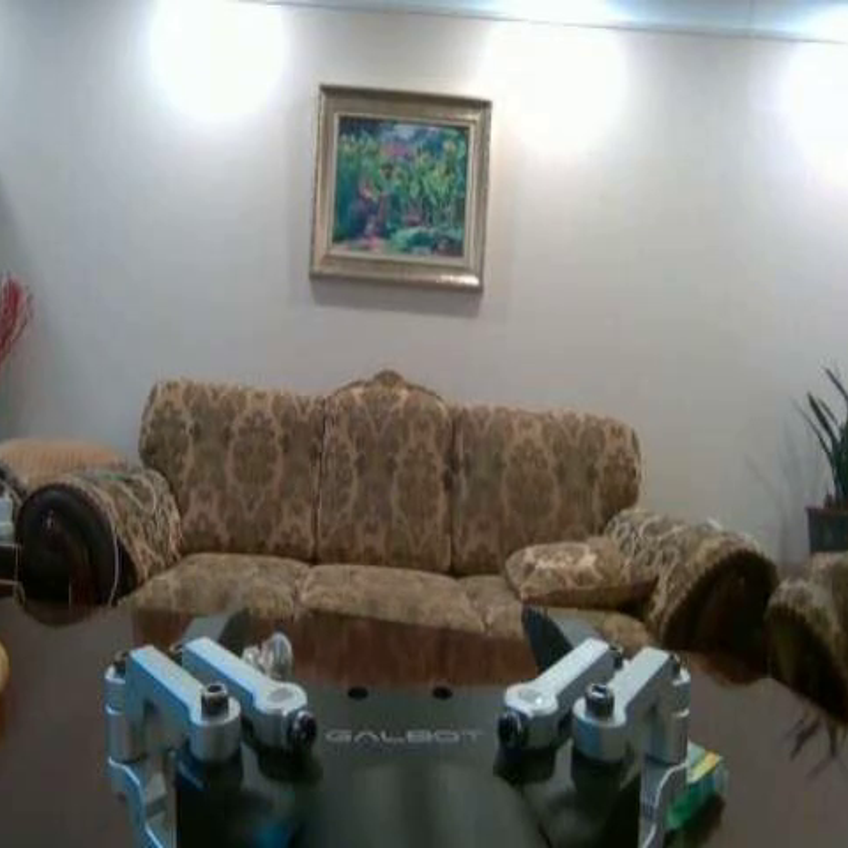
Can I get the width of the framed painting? 78cm.
